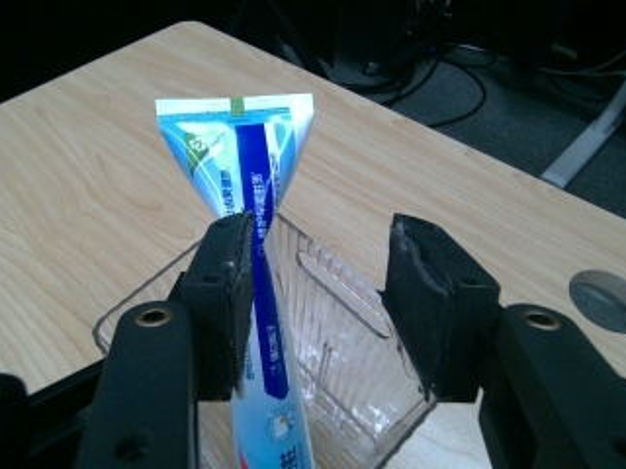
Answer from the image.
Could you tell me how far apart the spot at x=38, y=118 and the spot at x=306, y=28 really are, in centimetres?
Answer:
116.2
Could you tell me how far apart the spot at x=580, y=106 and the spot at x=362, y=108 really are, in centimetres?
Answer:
144.5
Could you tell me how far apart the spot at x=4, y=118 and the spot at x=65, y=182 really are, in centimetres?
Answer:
13.0
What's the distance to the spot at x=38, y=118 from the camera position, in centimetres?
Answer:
40.6
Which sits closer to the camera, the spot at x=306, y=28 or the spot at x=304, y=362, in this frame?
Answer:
spot at x=304, y=362
